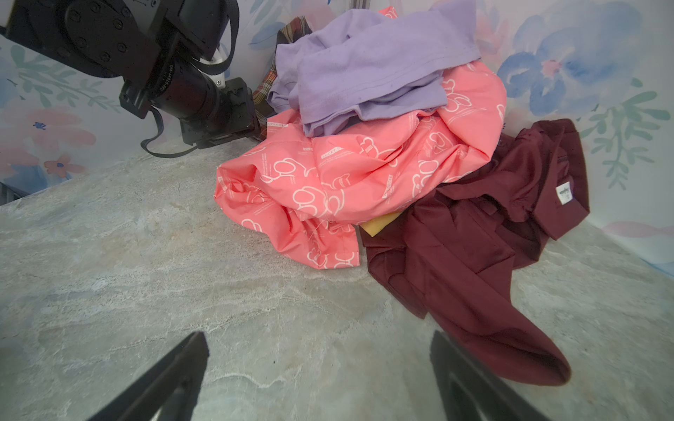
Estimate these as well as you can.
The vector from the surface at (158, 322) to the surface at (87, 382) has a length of 72 mm.
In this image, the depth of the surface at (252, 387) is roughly 236 mm.
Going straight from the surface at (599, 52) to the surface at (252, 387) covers 562 mm.
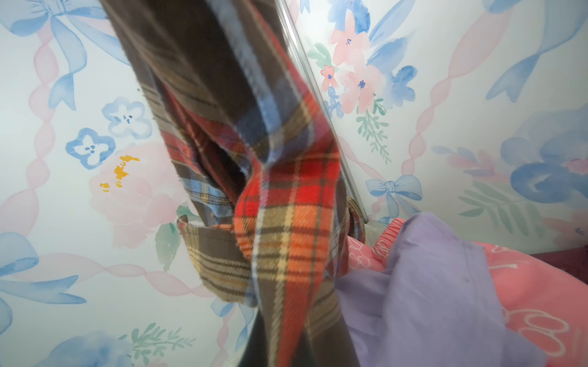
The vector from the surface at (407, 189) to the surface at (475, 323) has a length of 335 mm.
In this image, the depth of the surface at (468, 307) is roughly 186 mm.
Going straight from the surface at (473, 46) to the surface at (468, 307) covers 316 mm.
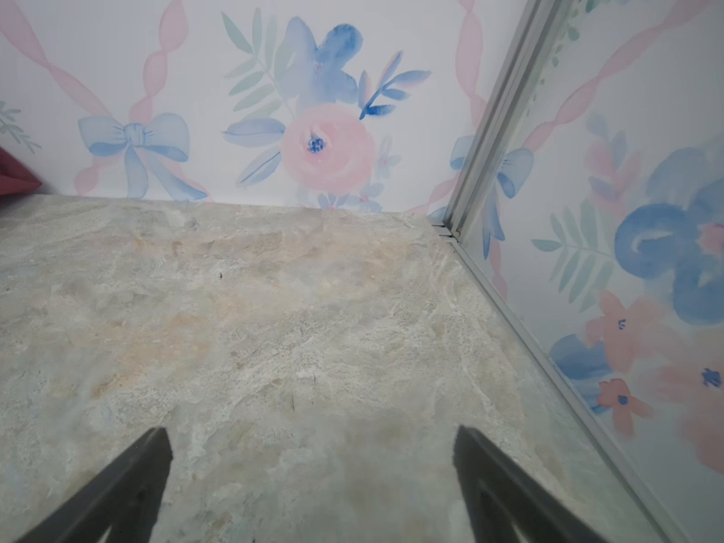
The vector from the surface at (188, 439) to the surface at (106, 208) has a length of 340 mm.
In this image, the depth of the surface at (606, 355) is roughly 350 mm.
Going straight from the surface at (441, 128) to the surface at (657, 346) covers 341 mm.
